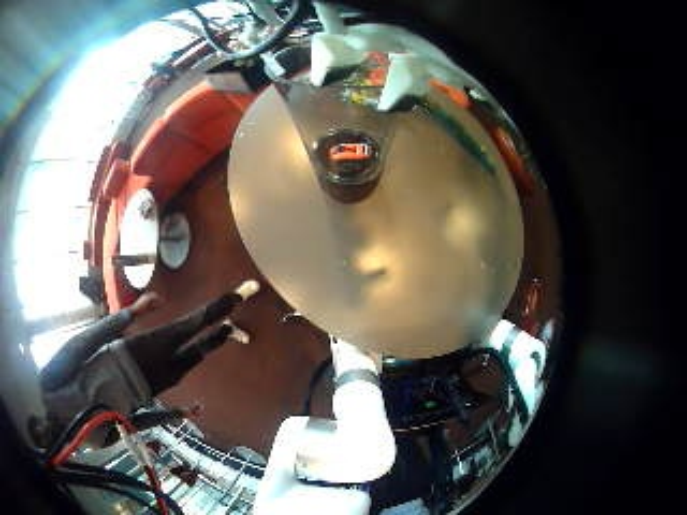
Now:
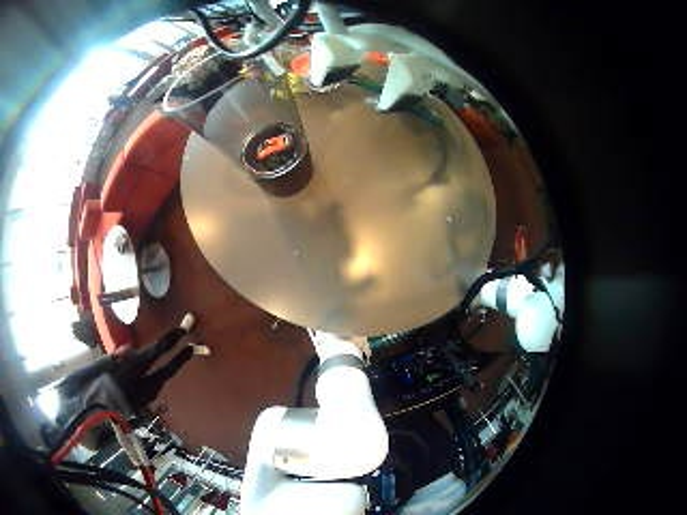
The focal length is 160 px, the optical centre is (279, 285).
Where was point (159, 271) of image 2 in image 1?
[178, 241]
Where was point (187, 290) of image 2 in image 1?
[204, 266]
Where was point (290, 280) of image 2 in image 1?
[328, 284]
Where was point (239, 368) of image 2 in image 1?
[239, 351]
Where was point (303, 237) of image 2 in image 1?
[351, 244]
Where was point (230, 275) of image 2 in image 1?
[265, 266]
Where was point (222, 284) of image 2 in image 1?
[240, 267]
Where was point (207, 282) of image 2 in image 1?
[225, 261]
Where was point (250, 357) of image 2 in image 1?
[252, 343]
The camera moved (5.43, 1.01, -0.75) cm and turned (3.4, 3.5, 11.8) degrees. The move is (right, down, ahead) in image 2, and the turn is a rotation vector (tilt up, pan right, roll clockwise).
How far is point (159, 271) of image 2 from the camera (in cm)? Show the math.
Match in image 1: (178, 241)
Lens distortion: too large to triangulate
Depth ≈ 143.5 cm
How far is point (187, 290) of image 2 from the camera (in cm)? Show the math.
Match in image 1: (204, 266)
Lens distortion: small
With the camera's turn undone = (204, 266) rotated by (-3.4, -3.5, -11.8) degrees = (191, 292)
Disparity in x = 191 - 187 = 4 px, too small to triangulate
Depth ≈ 141.6 cm
